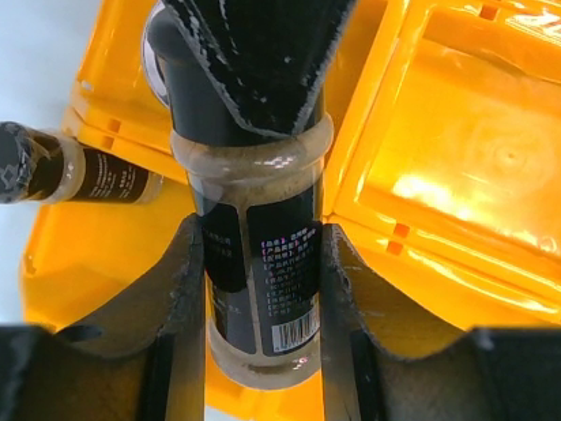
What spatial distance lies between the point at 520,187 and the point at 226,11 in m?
0.285

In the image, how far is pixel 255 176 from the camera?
0.119 m

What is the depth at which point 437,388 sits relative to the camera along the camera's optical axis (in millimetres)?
48

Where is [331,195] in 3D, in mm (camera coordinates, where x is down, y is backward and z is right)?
(-8, -268, 26)

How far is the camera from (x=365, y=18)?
10.74 inches

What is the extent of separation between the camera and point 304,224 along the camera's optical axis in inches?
5.28

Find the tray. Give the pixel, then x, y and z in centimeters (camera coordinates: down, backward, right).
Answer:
(475,156), at (-3.4, -32.6, 12.0)

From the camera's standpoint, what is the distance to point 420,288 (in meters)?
0.270

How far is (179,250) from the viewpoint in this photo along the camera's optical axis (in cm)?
11.9

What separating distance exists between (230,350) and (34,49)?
29.8 centimetres

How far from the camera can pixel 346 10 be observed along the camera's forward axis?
0.089 meters

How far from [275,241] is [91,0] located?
29.3 cm

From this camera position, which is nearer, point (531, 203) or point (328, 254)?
point (328, 254)

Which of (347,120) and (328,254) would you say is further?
(347,120)

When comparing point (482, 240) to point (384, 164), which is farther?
point (384, 164)

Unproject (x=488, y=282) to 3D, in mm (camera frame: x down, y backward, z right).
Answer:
(35, -263, 101)

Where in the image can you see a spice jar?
[268,292]

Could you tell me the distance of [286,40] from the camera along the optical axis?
0.307 feet
